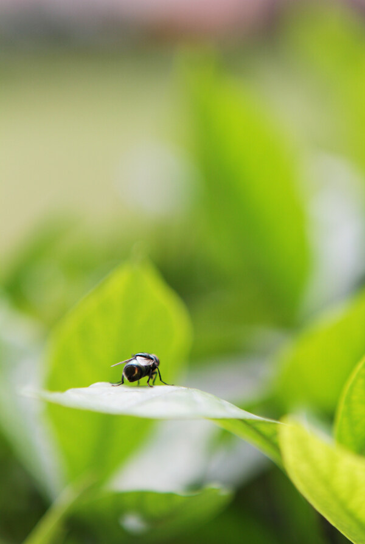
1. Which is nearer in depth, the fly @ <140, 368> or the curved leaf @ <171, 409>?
The curved leaf.
